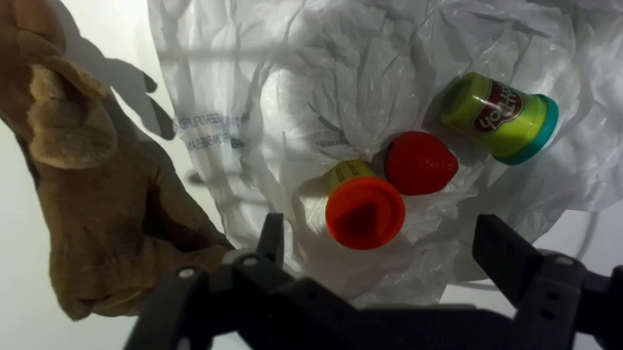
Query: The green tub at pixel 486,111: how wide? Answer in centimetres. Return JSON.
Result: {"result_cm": 4.0}
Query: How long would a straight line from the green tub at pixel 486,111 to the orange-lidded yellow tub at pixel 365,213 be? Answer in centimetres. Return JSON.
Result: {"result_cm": 9.9}
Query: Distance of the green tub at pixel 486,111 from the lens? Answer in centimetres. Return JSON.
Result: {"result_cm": 22.3}
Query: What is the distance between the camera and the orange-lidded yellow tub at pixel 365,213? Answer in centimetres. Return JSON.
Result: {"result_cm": 22.9}
